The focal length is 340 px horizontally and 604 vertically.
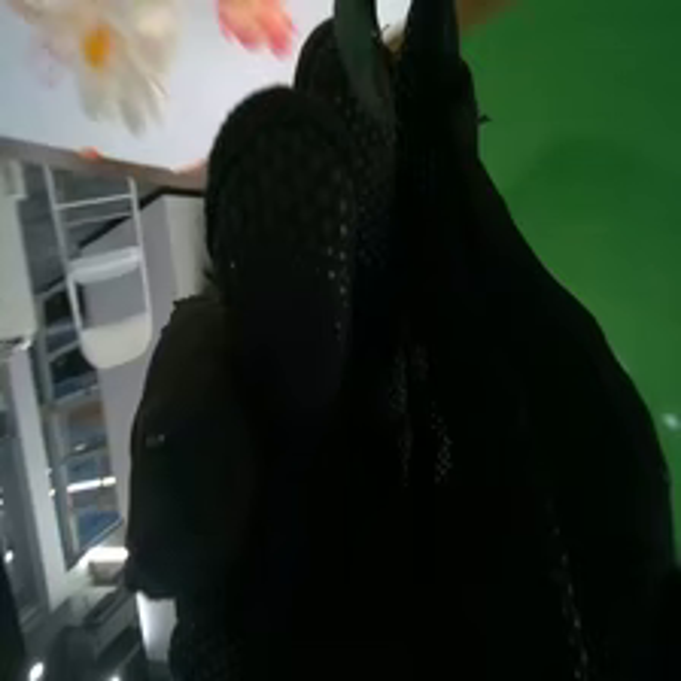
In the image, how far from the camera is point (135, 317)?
96.66 inches

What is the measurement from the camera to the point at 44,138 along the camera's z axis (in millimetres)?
235

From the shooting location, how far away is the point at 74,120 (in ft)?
0.758

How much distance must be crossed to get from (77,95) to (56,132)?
0.036 metres

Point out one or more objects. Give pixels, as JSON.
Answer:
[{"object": "pink flower", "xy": [256, 22]}, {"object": "green stem", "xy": [360, 53]}]

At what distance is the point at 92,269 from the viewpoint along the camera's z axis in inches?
91.32

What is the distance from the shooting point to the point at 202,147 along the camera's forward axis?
321 millimetres

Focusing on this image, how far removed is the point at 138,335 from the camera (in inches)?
97.26

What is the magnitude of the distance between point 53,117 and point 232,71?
0.375ft

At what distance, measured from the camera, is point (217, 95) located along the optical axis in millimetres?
260

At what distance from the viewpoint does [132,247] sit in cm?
242.6

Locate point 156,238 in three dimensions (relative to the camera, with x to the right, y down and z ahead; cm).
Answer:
(-139.8, -41.8, 255.0)

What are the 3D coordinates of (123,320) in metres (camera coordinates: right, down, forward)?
(-1.585, -0.071, 2.449)

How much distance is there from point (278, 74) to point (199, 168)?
0.462ft
